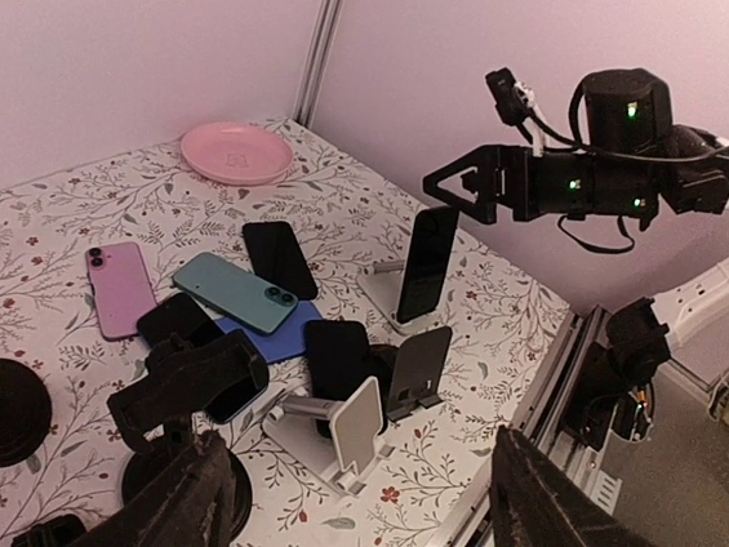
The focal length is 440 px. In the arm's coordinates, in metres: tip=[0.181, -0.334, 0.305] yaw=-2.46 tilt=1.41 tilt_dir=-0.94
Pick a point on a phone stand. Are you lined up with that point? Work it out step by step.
Phone stand: pixel (342, 462)
Going straight down, the gripper lands: below the image
Offset right in the image ≈ 0.060 m
Offset up in the image ≈ 0.110 m
Image right, in the arm's axes = (cos(yaw), sin(yaw)) = (cos(-2.46), sin(-2.46)) = (-0.777, -0.630)
Image up, in the arm's axes = (-sin(yaw), cos(yaw)) = (0.630, -0.777)
Move = offset right * image right + offset up * image up = 0.060 * (-0.777, -0.630) + 0.110 * (0.630, -0.777) = (0.023, -0.123) m
Target = tip + move = (0.181, -0.334) + (0.023, -0.123) = (0.204, -0.457) m
Distance to move = sqrt(0.023^2 + (-0.123)^2) = 0.125 m
Lined up (within 0.02 m)? 0.125 >= 0.02, so no
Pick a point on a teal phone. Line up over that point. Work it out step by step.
Teal phone: pixel (230, 289)
Going straight down, the gripper lands: below the image
Offset right in the image ≈ -0.072 m
Offset up in the image ≈ 0.317 m
Image right, in the arm's axes = (cos(yaw), sin(yaw)) = (cos(-2.46), sin(-2.46)) = (-0.777, -0.630)
Image up, in the arm's axes = (-sin(yaw), cos(yaw)) = (0.630, -0.777)
Move = offset right * image right + offset up * image up = -0.072 * (-0.777, -0.630) + 0.317 * (0.630, -0.777) = (0.256, -0.201) m
Target = tip + move = (0.181, -0.334) + (0.256, -0.201) = (0.437, -0.535) m
Distance to move = sqrt(0.256^2 + (-0.201)^2) = 0.325 m
Lined up already (within 0.02 m)? 0.325 >= 0.02, so no
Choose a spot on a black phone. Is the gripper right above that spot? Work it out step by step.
Black phone: pixel (434, 227)
Going straight down, the gripper lands: below the image
Offset right in the image ≈ 0.134 m
Offset up in the image ≈ 0.360 m
Image right, in the arm's axes = (cos(yaw), sin(yaw)) = (cos(-2.46), sin(-2.46)) = (-0.777, -0.630)
Image up, in the arm's axes = (-sin(yaw), cos(yaw)) = (0.630, -0.777)
Move = offset right * image right + offset up * image up = 0.134 * (-0.777, -0.630) + 0.360 * (0.630, -0.777) = (0.123, -0.364) m
Target = tip + move = (0.181, -0.334) + (0.123, -0.364) = (0.304, -0.698) m
Distance to move = sqrt(0.123^2 + (-0.364)^2) = 0.384 m
Lined up (within 0.02 m)? 0.384 >= 0.02, so no
